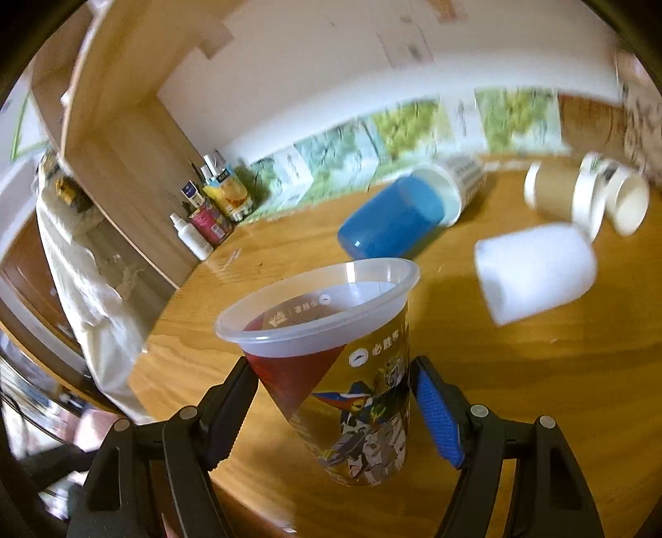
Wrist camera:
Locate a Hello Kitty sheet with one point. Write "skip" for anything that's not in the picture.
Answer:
skip
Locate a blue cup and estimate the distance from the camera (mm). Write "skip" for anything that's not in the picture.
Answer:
column 393, row 223, 238 mm
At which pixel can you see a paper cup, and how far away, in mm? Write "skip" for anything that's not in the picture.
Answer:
column 463, row 182, 222 mm
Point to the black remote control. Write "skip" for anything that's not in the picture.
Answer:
skip
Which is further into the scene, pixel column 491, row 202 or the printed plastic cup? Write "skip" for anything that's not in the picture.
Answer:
pixel column 491, row 202
